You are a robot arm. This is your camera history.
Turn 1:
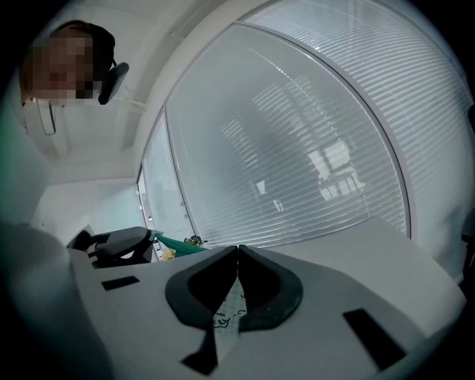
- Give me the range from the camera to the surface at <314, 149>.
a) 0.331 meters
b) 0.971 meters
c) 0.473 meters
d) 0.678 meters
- a
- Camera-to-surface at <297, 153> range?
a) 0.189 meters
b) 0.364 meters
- b
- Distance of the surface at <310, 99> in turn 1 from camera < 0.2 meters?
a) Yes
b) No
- b
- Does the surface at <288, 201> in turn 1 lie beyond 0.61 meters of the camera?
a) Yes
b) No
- b
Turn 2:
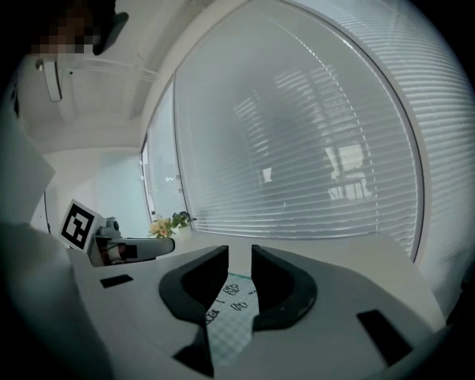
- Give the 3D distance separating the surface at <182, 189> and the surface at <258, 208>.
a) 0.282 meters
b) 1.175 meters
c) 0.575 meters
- c
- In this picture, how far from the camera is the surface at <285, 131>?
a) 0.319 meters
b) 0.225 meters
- a
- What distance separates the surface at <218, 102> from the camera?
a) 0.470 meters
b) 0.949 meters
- a
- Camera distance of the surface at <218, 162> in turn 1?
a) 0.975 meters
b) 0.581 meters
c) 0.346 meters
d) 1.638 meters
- b
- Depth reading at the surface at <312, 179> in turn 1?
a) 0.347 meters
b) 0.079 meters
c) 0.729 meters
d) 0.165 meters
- a
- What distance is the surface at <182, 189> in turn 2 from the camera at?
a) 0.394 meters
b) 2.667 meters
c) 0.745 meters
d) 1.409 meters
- c
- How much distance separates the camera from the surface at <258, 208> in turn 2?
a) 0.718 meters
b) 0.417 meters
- b
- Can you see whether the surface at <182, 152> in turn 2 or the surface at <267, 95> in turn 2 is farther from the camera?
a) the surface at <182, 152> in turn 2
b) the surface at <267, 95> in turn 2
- a
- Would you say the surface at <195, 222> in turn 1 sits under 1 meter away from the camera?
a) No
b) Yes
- b
